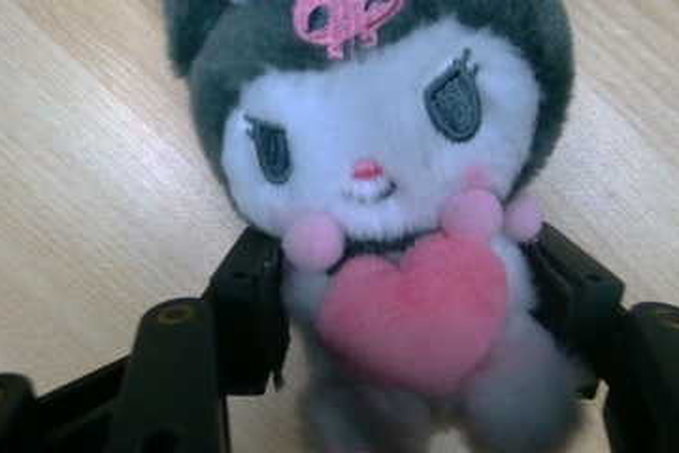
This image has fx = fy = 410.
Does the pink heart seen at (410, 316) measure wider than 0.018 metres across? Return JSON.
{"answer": true}
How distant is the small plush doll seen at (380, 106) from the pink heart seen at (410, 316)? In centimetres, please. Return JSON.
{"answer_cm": 3.6}
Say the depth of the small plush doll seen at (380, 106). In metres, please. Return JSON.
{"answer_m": 0.070}
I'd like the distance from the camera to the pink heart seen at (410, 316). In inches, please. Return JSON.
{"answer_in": 2.8}
